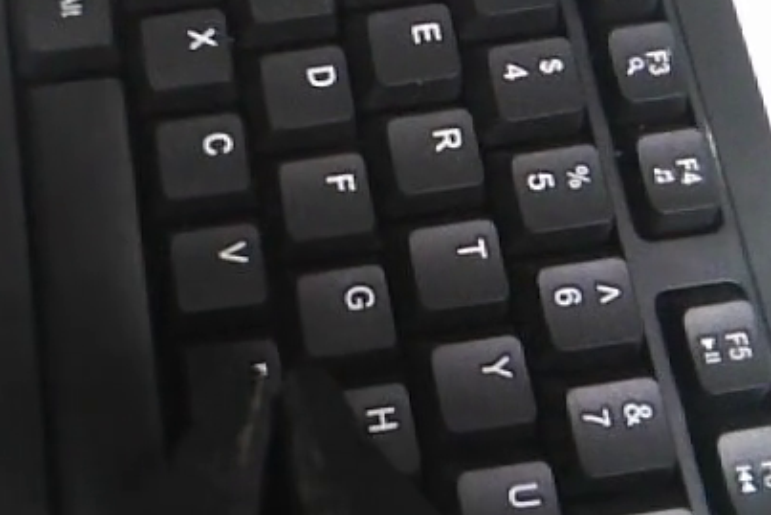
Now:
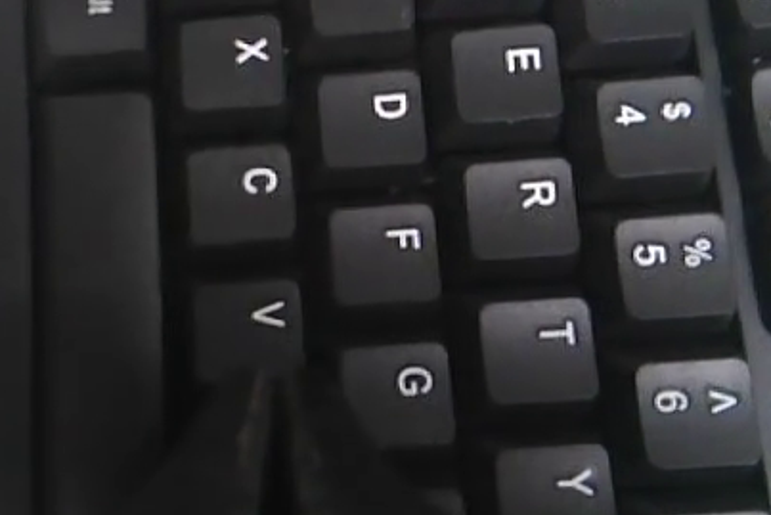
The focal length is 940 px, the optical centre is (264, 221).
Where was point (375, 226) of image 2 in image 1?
[317, 174]
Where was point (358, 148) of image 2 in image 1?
[298, 112]
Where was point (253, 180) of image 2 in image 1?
[212, 144]
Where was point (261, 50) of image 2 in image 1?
[210, 38]
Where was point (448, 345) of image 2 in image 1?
[385, 268]
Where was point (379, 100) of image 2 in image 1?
[312, 72]
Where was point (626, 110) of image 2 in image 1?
[511, 67]
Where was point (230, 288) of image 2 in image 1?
[200, 236]
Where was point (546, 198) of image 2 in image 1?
[453, 142]
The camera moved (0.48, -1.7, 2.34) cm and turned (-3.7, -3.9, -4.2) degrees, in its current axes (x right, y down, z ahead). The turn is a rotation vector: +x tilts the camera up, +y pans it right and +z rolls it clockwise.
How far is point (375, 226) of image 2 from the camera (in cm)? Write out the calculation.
Same point in image 1: (317, 174)
Lens distortion: small
With the camera's turn undone = (317, 174) rotated by (3.7, 3.9, 4.2) degrees = (388, 119)
Parallax in y = 119 - 226 = -107 px
Pixels from centre = 119 - 221 = -102 px
Depth = (focal length × move down - pixels from centre × move ahead) / parallax = (940 × (-1.7) - (-102) × 2.34) / (-107) = (-1598 - (-238.68)) / (-107) = -1359.32 / (-107) = 12.7 cm
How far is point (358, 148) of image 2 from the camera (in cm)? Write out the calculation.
Same point in image 1: (298, 112)
Lens distortion: small
With the camera's turn undone = (298, 112) rotated by (3.7, 3.9, 4.2) degrees = (373, 54)
Parallax in y = 54 - 148 = -94 px
Pixels from centre = 54 - 221 = -167 px
Depth = (focal length × move down - pixels from centre × move ahead) / parallax = (940 × (-1.7) - (-167) × 2.34) / (-94) = (-1598 - (-390.78)) / (-94) = -1207.22 / (-94) = 12.8 cm
